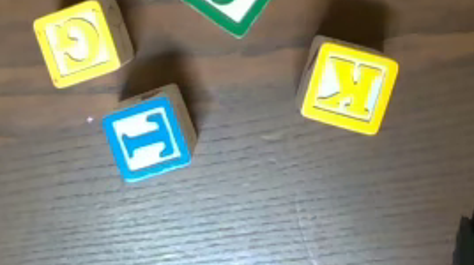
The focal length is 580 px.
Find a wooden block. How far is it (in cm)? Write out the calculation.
Pixel: (349, 78)
Opposite edges: (305, 74), (388, 98)
Size in pixels = √((388 − 305)² + (98 − 74)²) = 86 px
Real size ≈ 3.2 cm
Distance from the camera = focal length × real size ÷ size in pixels = 580 × 3.2 ÷ 86 = 21.6 cm
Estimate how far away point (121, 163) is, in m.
0.238
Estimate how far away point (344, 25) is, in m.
0.246
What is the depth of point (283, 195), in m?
0.260
